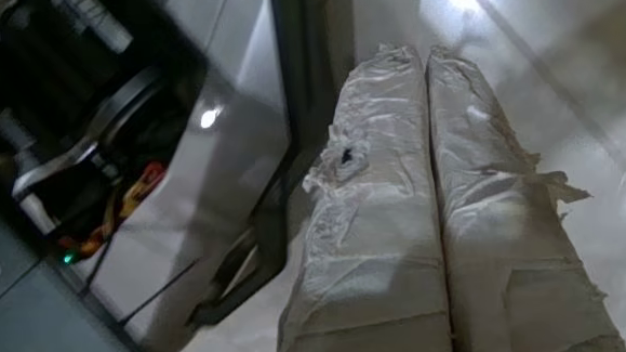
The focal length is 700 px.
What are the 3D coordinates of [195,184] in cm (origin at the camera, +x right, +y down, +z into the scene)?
(-9.8, 0.6, 59.9)

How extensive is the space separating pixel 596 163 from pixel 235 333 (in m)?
0.53

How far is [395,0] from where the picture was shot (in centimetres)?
70.3

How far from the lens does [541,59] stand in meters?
0.66

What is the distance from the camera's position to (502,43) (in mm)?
675

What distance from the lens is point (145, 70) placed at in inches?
24.49

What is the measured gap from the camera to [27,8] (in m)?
0.63

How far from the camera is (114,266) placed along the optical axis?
0.66 m

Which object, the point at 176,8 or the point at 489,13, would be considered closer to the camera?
the point at 176,8

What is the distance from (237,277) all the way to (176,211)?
3.83 inches

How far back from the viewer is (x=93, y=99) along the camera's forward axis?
65.8 centimetres

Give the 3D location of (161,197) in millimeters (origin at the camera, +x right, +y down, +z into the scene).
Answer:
(-128, 17, 611)

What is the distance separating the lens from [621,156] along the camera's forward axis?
66.8 centimetres

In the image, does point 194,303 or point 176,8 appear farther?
point 194,303

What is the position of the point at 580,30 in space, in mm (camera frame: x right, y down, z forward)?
(255, -138, 639)

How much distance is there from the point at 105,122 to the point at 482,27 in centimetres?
37.4

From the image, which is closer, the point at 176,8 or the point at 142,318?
the point at 176,8

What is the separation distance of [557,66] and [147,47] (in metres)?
0.38

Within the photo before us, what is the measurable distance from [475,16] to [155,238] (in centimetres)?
36.9

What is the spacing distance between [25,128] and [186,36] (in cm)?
24.3

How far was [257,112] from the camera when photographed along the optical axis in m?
0.55
